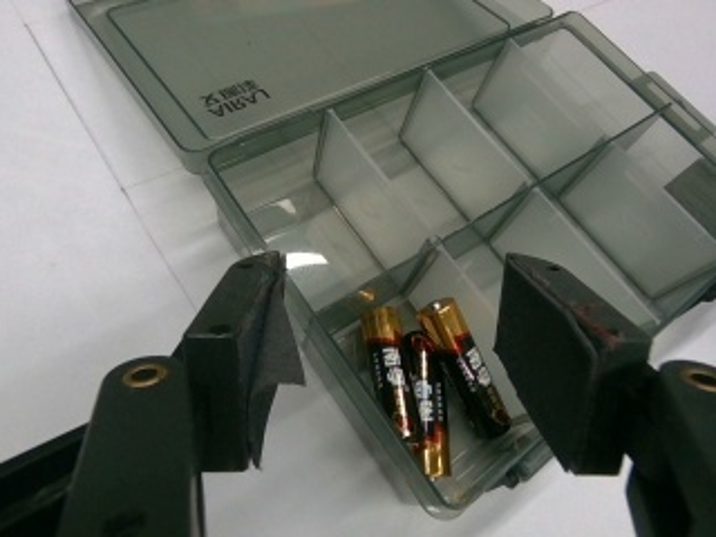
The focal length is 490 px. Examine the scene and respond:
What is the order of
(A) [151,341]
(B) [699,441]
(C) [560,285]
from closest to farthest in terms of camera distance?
(B) [699,441], (C) [560,285], (A) [151,341]

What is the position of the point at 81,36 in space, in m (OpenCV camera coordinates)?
(-0.160, -0.134, 0.275)

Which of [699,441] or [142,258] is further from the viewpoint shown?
[142,258]

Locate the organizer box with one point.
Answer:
(497, 213)

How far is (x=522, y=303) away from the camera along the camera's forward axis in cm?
9.3

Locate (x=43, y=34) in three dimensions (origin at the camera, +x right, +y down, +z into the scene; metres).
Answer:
(-0.173, -0.129, 0.260)

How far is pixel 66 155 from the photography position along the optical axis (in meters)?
0.220

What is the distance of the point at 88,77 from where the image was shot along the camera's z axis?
258mm

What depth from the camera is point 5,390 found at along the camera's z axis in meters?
0.152

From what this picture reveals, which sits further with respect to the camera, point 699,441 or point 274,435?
point 274,435

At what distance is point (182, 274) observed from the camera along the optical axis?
21.7 centimetres

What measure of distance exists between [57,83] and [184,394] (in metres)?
0.247

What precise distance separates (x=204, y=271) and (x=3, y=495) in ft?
0.557

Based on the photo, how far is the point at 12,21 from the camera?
25.3 centimetres

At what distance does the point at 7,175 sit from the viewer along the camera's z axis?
197 millimetres

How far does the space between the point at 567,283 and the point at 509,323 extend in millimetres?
14

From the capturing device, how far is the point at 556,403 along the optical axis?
0.083m

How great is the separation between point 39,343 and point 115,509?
14.7 cm
